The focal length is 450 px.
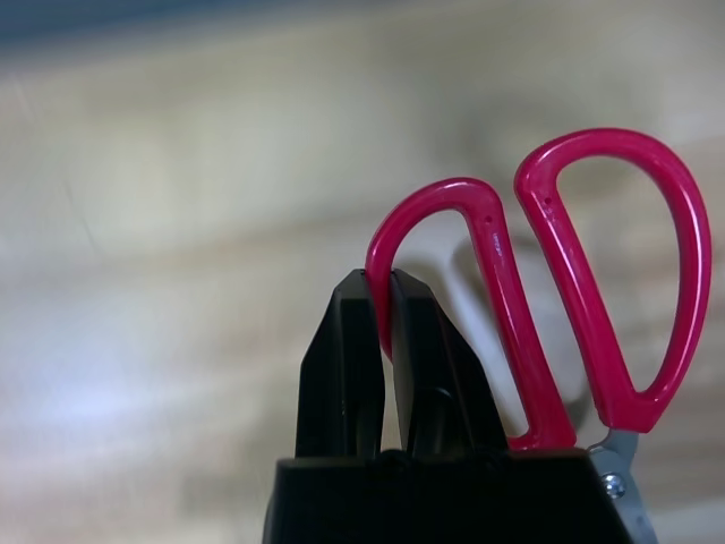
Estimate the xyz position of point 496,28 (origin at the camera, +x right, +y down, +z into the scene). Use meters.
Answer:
(0.061, -0.110, 0.199)

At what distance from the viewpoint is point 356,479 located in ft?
0.197

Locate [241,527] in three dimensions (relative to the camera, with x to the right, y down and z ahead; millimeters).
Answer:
(-42, 88, 153)

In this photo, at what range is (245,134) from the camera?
0.626ft

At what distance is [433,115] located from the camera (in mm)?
190

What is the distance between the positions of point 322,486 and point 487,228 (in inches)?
3.75

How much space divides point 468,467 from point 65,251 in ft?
0.629

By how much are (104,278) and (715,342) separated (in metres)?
0.239

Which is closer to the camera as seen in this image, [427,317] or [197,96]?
[427,317]

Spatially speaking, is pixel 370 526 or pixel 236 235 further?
pixel 236 235

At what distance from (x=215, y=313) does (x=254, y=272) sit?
22 mm

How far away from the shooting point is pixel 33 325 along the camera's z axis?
0.591ft

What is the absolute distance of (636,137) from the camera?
126 millimetres

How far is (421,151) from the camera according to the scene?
0.186 meters

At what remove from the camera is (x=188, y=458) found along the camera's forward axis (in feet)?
0.527

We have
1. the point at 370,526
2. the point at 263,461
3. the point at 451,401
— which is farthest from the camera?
the point at 263,461

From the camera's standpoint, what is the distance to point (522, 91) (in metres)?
0.191
